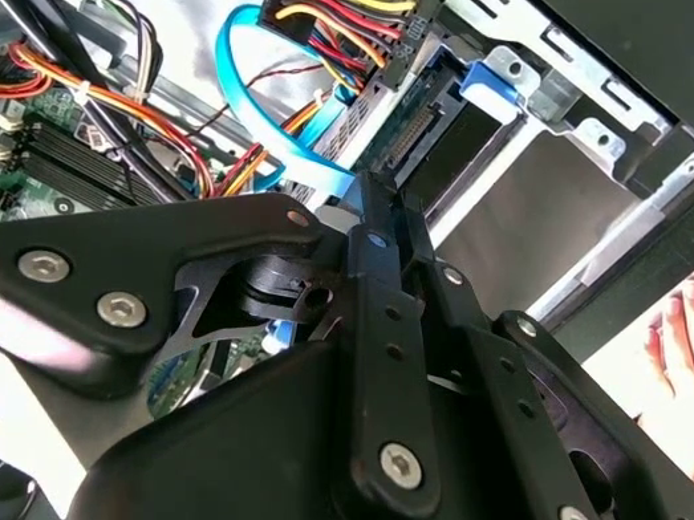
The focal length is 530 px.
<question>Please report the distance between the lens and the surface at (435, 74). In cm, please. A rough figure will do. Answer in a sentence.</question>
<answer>In camera coordinates, the surface at (435, 74) has a depth of 15 cm.</answer>
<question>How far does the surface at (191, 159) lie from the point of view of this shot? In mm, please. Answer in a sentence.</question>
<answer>Looking through the camera, the surface at (191, 159) is about 236 mm away.</answer>
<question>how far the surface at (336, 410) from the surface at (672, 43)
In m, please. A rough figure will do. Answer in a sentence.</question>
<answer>The direct distance between the surface at (336, 410) and the surface at (672, 43) works out to 0.12 m.</answer>
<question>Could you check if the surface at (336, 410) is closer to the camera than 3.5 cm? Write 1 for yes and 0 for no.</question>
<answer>0</answer>
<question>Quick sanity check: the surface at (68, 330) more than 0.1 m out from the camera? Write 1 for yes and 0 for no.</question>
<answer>0</answer>
